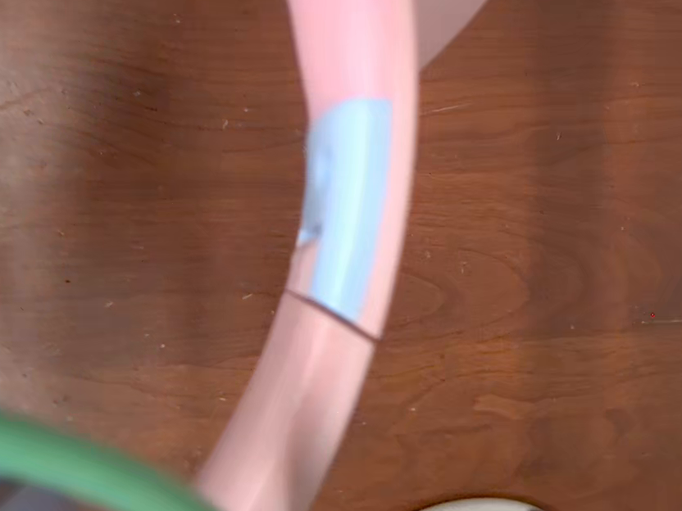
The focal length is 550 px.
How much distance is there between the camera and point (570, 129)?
0.721ft

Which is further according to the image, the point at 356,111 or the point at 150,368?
the point at 150,368

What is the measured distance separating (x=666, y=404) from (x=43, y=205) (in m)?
0.266

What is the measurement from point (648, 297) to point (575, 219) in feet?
0.168

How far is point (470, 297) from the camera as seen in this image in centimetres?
22.5

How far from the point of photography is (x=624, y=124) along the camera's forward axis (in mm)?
221

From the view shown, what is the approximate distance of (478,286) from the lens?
22.5 cm

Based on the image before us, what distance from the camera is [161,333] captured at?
0.714 feet

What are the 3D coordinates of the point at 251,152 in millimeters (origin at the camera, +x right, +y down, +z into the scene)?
(-31, -36, 212)

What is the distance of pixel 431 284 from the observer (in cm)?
22.3

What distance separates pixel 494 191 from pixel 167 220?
125mm

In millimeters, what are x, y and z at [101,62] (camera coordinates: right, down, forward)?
(-80, -63, 205)

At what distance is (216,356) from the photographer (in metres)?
0.220

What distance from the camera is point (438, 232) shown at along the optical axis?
0.221 meters

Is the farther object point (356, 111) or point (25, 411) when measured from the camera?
point (25, 411)

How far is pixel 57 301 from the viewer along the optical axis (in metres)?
0.214

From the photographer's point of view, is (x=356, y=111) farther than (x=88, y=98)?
No

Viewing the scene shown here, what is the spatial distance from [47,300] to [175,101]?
78 millimetres

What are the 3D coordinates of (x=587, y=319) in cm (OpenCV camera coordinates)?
(10.9, 2.7, 23.1)

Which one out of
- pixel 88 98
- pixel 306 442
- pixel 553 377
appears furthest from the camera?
pixel 553 377

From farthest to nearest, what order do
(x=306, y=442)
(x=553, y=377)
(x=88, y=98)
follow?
(x=553, y=377) → (x=88, y=98) → (x=306, y=442)

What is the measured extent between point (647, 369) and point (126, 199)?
227 mm
